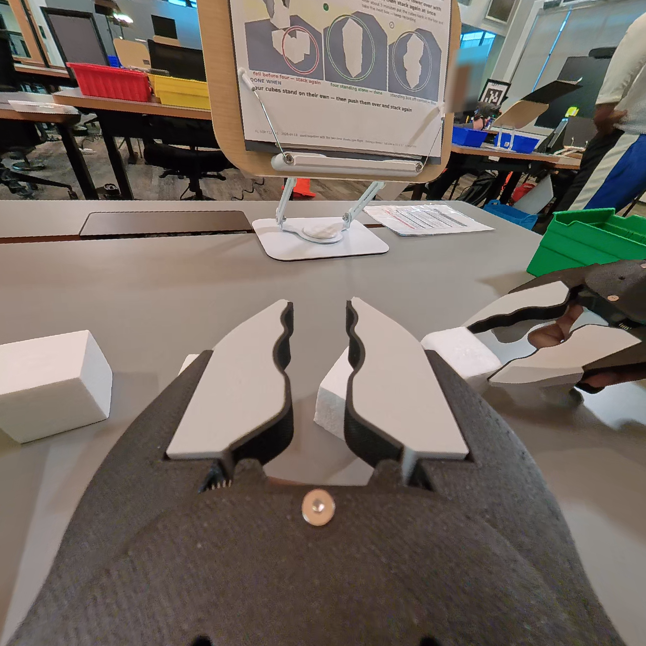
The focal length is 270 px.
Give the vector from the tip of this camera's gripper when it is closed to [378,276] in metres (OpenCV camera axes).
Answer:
(0.087, -0.063, 0.275)

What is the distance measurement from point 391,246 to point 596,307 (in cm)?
33.7

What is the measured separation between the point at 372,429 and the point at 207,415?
0.04 m

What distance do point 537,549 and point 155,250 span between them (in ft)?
1.54

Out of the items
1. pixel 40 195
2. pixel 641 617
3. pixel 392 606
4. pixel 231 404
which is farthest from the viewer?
pixel 40 195

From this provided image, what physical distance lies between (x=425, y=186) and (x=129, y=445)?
10.437 feet

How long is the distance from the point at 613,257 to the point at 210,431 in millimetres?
556

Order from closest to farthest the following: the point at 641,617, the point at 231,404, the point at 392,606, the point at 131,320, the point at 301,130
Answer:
the point at 392,606 < the point at 231,404 < the point at 641,617 < the point at 131,320 < the point at 301,130

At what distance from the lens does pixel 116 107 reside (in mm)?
1196

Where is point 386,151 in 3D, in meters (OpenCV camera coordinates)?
(0.086, -0.232, 0.367)

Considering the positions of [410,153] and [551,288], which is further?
[410,153]

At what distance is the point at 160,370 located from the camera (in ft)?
0.79

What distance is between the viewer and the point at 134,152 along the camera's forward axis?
3577 mm

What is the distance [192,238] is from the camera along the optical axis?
0.44m

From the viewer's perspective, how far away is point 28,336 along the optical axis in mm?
250

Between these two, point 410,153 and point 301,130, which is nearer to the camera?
point 301,130

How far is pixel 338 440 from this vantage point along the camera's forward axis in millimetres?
211

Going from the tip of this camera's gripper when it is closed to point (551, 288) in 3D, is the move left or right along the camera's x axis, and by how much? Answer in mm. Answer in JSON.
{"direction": "right", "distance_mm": 200}

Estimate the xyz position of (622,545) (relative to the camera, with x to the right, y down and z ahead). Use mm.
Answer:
(198, 147, 179)

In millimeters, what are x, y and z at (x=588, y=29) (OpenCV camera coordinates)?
(4810, -5316, 4908)

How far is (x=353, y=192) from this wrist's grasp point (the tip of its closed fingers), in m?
3.69

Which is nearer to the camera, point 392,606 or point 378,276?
point 392,606

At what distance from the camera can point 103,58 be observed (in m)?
1.67

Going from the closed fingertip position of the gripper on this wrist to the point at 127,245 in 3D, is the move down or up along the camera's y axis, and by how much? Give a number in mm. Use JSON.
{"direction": "up", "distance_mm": 104}

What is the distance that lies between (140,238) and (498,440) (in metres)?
0.51

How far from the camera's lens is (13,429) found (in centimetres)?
17.2

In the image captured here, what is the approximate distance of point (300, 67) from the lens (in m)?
0.31
